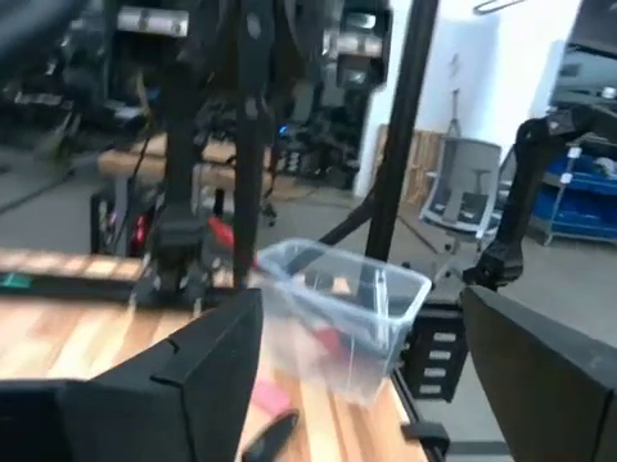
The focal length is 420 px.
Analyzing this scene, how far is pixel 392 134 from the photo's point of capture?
27.30 inches

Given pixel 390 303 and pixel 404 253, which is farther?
pixel 404 253

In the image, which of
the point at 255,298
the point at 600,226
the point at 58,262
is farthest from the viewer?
the point at 600,226

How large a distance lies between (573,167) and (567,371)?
5227 mm

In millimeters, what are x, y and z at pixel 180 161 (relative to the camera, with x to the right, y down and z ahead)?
(-199, -109, 663)

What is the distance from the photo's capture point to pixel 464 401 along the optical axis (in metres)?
1.959

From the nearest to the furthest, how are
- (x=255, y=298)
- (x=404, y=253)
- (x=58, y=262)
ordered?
(x=255, y=298), (x=58, y=262), (x=404, y=253)

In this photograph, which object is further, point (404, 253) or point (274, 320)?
point (404, 253)

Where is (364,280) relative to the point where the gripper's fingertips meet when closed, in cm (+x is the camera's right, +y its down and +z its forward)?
(7.9, 6.4, 59.3)

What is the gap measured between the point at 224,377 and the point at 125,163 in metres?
1.991

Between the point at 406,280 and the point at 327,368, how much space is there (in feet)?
0.619

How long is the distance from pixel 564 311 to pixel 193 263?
10.251ft

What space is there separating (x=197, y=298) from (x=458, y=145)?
2.697m

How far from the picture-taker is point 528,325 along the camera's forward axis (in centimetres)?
7.9

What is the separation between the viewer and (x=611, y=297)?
3377 mm

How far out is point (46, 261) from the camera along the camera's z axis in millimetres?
843

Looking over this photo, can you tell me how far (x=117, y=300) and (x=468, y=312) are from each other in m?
0.739

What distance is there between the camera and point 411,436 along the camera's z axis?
20.28 inches

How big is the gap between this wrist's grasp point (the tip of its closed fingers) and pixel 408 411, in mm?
527

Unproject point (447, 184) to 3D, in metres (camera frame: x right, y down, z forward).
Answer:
(1.035, -0.348, 3.035)

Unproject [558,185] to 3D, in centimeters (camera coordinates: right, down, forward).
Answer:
(270.1, -49.4, 433.1)

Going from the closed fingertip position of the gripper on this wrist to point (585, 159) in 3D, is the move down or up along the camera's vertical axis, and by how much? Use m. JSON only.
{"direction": "up", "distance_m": 0.799}

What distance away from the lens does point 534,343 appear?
74 millimetres

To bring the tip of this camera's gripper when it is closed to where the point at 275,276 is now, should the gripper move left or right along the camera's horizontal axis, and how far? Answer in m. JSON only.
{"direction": "left", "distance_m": 0.060}

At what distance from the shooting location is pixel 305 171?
7.119ft

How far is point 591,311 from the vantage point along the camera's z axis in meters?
3.041

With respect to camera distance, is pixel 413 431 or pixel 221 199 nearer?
pixel 413 431
